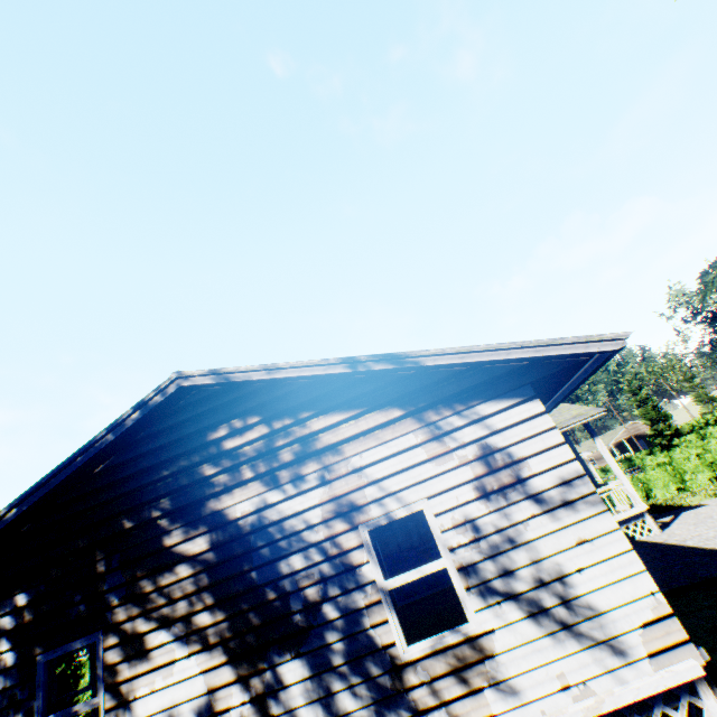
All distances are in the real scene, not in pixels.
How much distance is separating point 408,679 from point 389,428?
119 inches

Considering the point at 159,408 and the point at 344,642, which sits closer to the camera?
the point at 344,642

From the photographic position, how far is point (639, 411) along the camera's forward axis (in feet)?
183

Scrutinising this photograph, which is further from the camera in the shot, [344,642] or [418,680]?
[344,642]

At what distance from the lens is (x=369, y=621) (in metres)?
4.59

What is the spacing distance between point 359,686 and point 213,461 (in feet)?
11.9

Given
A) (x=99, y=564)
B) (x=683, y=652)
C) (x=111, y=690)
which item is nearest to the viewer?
(x=683, y=652)

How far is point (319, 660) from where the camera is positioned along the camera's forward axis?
4.52m

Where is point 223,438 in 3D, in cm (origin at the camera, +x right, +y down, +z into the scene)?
(-225, 133, 597)

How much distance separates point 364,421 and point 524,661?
11.3 ft

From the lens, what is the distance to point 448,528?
4832 mm

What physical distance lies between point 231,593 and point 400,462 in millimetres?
2989

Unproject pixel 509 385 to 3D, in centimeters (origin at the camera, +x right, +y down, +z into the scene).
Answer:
(228, 42, 543)

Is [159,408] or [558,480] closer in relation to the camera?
[558,480]

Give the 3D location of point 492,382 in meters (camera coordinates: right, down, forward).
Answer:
(2.05, 0.37, 5.50)

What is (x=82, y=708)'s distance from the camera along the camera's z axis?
484cm

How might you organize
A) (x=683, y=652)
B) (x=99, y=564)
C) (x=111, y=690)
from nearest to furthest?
1. (x=683, y=652)
2. (x=111, y=690)
3. (x=99, y=564)

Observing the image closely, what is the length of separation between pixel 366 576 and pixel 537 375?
3.75m

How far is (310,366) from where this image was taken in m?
5.59

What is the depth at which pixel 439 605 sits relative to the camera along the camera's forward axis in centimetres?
1080

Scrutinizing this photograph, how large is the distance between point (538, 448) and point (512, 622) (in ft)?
7.03

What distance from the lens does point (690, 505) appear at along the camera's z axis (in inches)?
622

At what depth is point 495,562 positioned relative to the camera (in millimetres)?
4578
